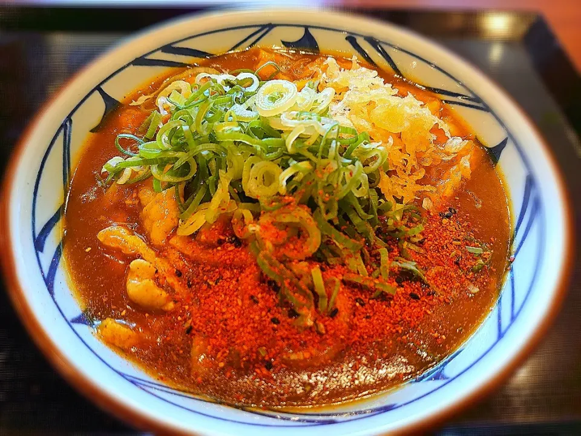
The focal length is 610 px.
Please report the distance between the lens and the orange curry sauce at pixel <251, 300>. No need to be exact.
About 227 mm.
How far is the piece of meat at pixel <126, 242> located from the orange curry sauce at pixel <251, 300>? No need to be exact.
About 56 mm.
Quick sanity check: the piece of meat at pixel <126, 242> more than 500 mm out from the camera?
No.
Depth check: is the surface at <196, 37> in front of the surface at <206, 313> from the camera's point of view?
No.
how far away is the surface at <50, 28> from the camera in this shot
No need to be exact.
About 321 mm.
